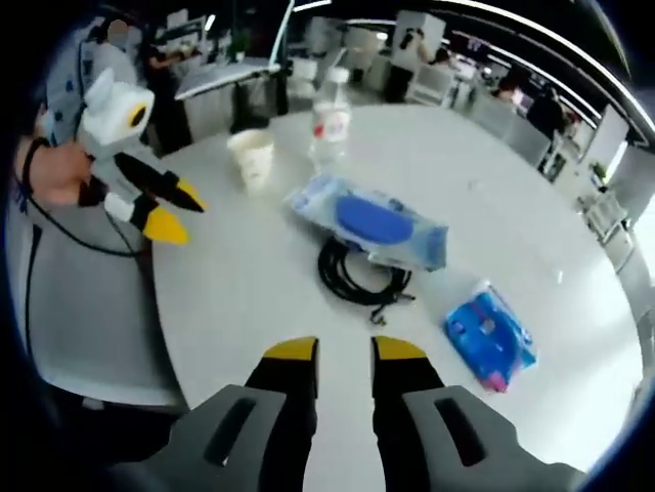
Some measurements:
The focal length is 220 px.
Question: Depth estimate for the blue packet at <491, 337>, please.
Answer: 18.9 cm

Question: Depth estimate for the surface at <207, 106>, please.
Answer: 121.6 cm

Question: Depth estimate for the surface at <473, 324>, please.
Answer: 20.2 cm

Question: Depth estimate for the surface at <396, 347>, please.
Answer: 8.9 cm

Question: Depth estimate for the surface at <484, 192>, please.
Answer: 38.5 cm

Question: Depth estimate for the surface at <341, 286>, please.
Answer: 21.8 cm

